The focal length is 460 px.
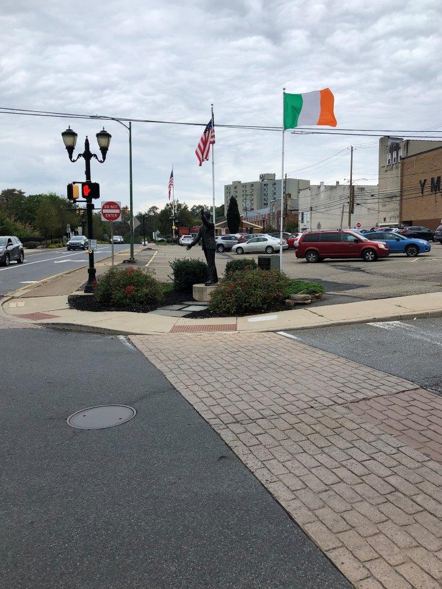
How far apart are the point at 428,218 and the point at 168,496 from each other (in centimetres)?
6230

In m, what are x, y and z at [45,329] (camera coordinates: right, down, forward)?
(-3.75, 0.75, 9.92)

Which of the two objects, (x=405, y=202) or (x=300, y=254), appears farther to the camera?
(x=405, y=202)

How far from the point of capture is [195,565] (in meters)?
2.55

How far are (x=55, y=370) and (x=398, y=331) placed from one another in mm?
5893

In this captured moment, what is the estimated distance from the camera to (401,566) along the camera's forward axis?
2.51 m

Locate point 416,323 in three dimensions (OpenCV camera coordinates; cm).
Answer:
(382, 56, 898)

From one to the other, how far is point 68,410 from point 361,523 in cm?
323

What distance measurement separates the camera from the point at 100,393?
546 centimetres

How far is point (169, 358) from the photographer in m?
7.11

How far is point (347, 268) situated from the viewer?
68.8ft

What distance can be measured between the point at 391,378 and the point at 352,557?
3449mm

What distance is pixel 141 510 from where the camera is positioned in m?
3.08

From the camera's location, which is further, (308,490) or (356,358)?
(356,358)

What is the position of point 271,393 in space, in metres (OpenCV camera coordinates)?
(0.58, 1.14, 5.32)

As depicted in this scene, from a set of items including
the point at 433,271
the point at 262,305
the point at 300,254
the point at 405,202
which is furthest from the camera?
the point at 405,202

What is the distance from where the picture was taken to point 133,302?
39.2ft

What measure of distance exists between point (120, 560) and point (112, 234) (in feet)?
54.8

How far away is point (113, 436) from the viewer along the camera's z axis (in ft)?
14.0

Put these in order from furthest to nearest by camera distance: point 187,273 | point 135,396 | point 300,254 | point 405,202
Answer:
point 405,202 > point 300,254 > point 187,273 > point 135,396

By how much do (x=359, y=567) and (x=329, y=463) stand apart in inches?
46.2

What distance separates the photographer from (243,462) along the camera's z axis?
371cm

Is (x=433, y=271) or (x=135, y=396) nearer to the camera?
(x=135, y=396)
